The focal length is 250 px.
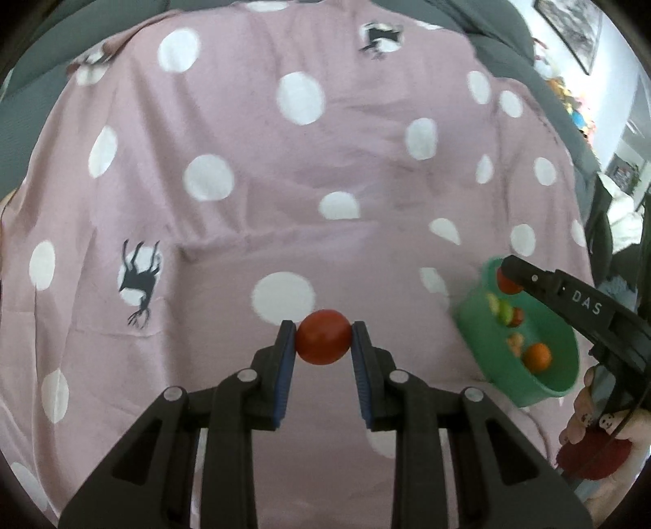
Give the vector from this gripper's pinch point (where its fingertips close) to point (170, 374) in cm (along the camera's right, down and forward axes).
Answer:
(-12.3, 5.1, 2.7)

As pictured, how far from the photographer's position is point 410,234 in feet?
1.28

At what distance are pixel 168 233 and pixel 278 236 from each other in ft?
0.44

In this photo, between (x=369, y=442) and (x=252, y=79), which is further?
(x=252, y=79)

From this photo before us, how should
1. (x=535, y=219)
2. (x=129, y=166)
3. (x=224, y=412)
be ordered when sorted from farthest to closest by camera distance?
1. (x=535, y=219)
2. (x=129, y=166)
3. (x=224, y=412)

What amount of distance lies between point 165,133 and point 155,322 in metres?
0.23

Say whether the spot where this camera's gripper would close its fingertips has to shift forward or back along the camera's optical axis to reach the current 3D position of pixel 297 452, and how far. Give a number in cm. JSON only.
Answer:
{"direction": "forward", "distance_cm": 2.9}

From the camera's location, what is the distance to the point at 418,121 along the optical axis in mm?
312

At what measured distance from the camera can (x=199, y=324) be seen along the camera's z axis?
0.22m

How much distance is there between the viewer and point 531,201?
390 mm

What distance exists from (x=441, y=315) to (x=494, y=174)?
0.38 metres

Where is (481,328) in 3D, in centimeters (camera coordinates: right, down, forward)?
(15.5, 6.2, 20.8)

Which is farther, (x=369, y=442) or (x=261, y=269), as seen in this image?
(x=261, y=269)

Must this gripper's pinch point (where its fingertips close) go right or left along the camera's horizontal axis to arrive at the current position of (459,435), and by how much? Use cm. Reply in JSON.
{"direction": "right", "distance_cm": 4.1}

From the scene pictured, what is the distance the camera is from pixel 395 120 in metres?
0.31

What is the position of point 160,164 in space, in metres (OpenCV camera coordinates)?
(-0.194, -0.120, 0.228)

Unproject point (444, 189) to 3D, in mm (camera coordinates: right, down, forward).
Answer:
(223, -144, 415)

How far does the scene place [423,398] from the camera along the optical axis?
64 millimetres

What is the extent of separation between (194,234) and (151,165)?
0.338ft

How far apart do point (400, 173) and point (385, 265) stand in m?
0.17

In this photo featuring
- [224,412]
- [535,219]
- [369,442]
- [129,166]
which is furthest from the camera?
[535,219]

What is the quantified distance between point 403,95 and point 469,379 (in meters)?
0.37

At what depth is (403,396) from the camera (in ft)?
0.22

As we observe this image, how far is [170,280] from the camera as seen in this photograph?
0.705ft

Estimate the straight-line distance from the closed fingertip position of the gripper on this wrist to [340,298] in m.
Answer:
0.15

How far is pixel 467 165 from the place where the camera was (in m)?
0.40

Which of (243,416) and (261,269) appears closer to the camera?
(243,416)
